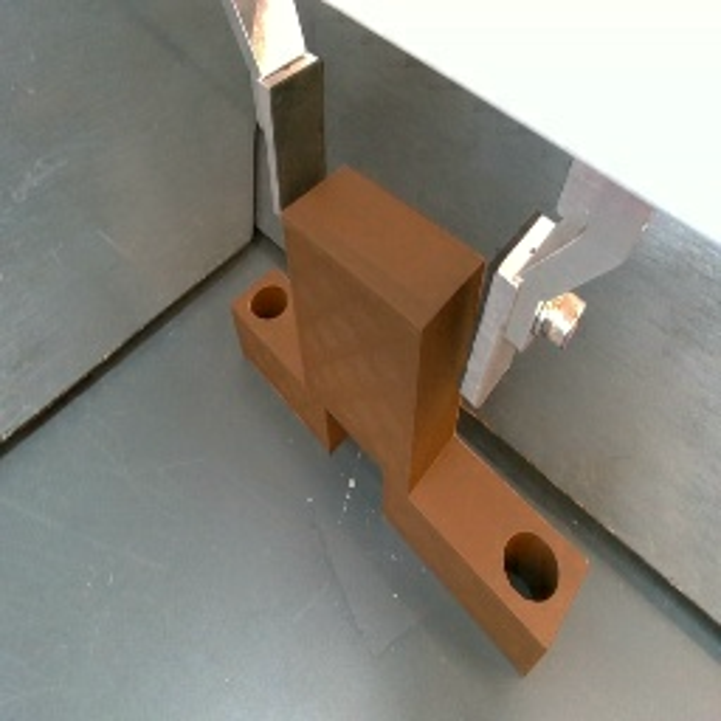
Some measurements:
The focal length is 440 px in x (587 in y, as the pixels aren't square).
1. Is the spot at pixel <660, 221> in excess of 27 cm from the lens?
no
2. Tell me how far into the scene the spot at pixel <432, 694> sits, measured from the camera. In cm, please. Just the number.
16.5
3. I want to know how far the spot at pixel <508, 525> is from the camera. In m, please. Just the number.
0.163
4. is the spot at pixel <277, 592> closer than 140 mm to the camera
no
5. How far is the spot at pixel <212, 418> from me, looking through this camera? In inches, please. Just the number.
9.1
